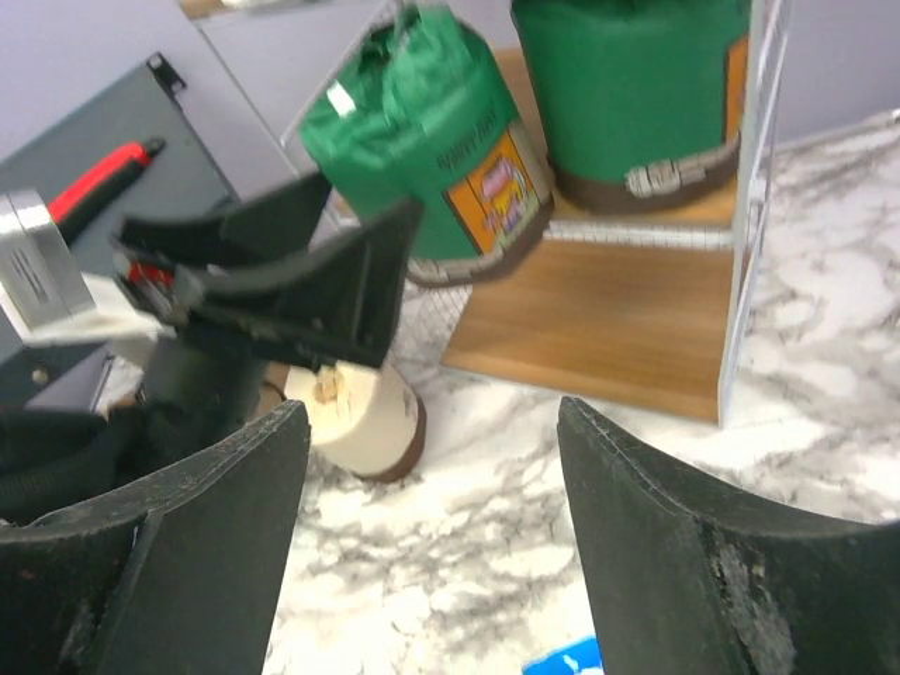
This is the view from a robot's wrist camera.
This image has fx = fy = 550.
Q: Relative to where the hand is now, is the blue pack at [577, 653] left or right?
A: right
Q: What is the forward (approach-axis) distance from the jaw tips to the green paper-wrapped roll at [416, 120]? Answer in mm. Digits only.
A: 158
Q: Tell me the sideways distance I'd have to cover to line up with the green paper-wrapped roll at [416, 120]. Answer in mm. Digits only. Count right as positive.
A: -10
